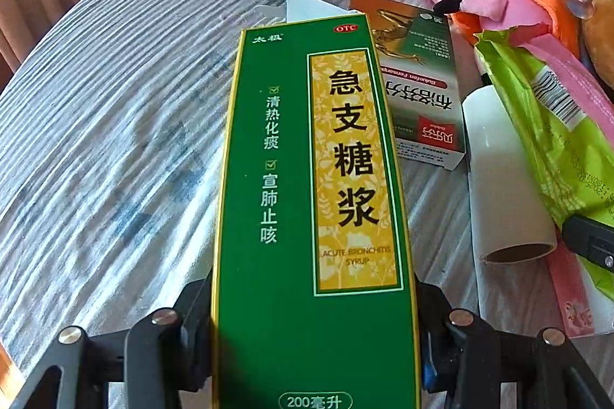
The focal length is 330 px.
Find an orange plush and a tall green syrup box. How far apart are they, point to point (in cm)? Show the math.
Orange plush: at (514, 4), depth ≈ 18.8 cm
Tall green syrup box: at (310, 183), depth ≈ 9.4 cm
Offset in the image plane ≈ 19.7 cm
Depth offset = 18.8 - 9.4 = 9.4 cm
Distance = sqrt(offset in the image plane^2 + depth offset^2) = sqrt(19.7^2 + 9.4^2) = 21.8 cm
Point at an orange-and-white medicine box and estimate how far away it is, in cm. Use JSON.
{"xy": [423, 84], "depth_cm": 19.7}
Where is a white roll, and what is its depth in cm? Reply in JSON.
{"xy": [503, 183], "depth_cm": 15.1}
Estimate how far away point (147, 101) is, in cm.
19.4
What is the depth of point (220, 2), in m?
0.249
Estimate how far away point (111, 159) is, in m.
0.172
